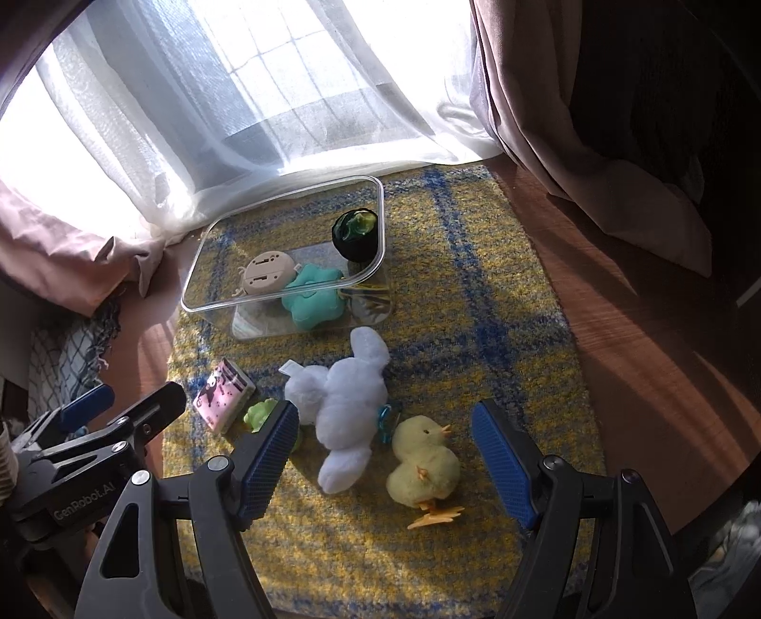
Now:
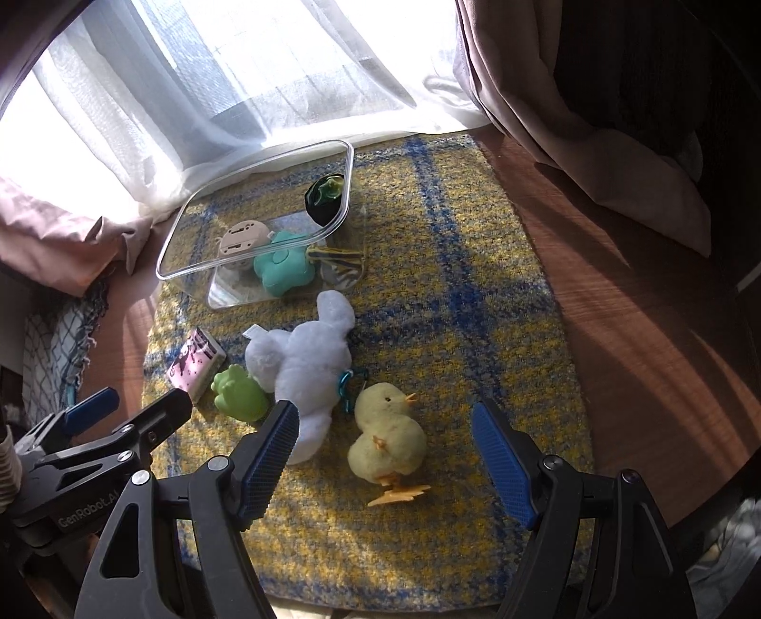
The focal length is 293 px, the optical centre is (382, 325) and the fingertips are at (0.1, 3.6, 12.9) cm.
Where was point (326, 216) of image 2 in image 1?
[356, 252]
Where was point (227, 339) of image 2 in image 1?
[255, 370]
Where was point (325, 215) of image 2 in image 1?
[354, 251]
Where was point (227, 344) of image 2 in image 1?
[255, 376]
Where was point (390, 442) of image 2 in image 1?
[431, 471]
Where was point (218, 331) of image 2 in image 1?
[244, 362]
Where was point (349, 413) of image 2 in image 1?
[386, 444]
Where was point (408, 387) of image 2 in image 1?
[440, 418]
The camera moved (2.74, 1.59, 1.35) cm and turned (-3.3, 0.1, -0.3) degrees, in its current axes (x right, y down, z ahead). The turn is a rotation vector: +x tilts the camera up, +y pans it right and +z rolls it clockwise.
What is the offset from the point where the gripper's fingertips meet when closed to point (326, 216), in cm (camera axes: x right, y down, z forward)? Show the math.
Match in image 1: (356, 252)
Lens distortion: too large to triangulate
Estimated depth ≈ 27.5 cm
Right of the camera ≈ -5.6 cm
Down from the camera ≈ -10.9 cm
Offset = (right, down, depth) − fingertips = (-5.6, -10.9, 27.5) − (0.1, 3.6, 12.9) = (-5.7, -14.5, 14.6) cm
Between the fingers? no
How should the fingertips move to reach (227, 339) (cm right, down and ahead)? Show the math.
Match in image 1: (255, 370)
Lens distortion: too large to triangulate
Estimated depth ≈ 28.4 cm
Right of the camera ≈ -16.7 cm
Down from the camera ≈ 1.5 cm
Offset = (right, down, depth) − fingertips = (-16.7, 1.5, 28.4) − (0.1, 3.6, 12.9) = (-16.8, -2.1, 15.5) cm
Between the fingers? no
